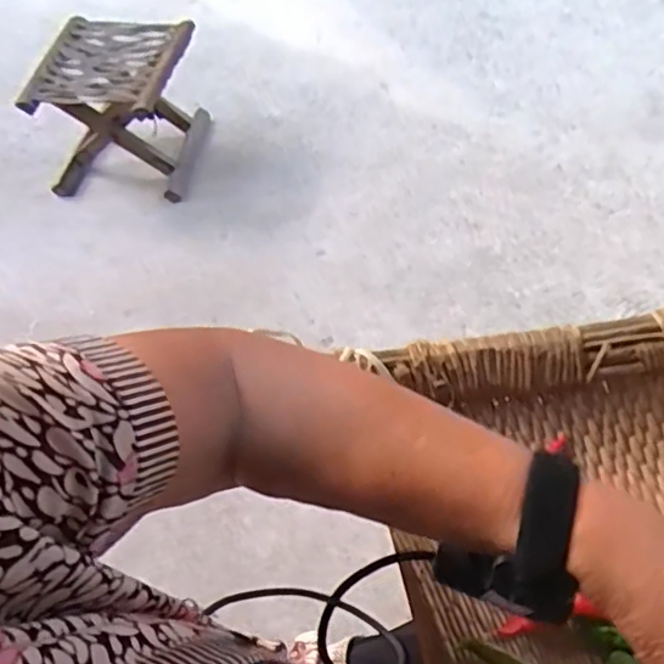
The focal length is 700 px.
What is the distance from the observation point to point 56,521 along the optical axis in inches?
9.62

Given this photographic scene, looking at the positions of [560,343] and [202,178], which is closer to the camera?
[560,343]

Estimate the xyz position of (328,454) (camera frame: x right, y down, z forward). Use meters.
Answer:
(-0.001, 0.055, 0.309)

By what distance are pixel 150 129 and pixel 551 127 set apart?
2.681ft

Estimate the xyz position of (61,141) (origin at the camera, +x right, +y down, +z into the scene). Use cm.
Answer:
(-53.2, -37.2, 140.4)

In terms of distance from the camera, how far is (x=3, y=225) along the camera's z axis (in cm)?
126.4

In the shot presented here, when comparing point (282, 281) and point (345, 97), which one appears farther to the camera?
point (345, 97)

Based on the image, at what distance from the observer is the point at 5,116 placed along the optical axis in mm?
1361

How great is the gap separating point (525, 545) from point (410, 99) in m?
1.390

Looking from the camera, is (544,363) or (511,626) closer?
(511,626)

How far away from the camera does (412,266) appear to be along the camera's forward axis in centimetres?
119.0

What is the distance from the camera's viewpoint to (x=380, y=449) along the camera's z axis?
30.5 cm

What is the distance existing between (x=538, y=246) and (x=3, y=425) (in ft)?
3.766

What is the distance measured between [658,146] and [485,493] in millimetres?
1343

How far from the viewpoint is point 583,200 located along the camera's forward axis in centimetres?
133.8

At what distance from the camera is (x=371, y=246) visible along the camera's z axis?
4.048ft

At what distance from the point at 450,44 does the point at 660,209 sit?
26.34 inches

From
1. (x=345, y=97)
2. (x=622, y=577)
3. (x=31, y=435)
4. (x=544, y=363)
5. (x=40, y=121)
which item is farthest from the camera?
(x=345, y=97)

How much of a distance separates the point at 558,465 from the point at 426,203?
1.073 metres

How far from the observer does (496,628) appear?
14.87 inches

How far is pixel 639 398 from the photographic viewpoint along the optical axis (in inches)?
18.00

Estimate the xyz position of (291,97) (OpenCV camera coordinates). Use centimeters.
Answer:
(-8.6, -49.1, 151.6)

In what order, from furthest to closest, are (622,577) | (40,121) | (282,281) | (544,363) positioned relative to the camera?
1. (40,121)
2. (282,281)
3. (544,363)
4. (622,577)
